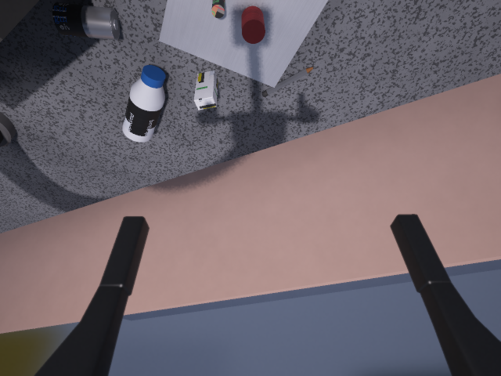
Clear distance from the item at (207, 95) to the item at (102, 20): 105 mm
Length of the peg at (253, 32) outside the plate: 33 mm
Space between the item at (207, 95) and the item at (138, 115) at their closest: 41 mm
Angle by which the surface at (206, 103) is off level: 1 degree
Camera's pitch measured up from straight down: 55 degrees
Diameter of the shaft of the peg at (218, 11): 13 mm
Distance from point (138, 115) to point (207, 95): 113 mm
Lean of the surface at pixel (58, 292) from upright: 0 degrees
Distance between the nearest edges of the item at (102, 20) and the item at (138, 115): 41 mm
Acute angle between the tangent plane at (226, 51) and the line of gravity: 90 degrees
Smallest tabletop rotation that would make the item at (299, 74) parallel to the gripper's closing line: 32 degrees
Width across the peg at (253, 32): 26 mm
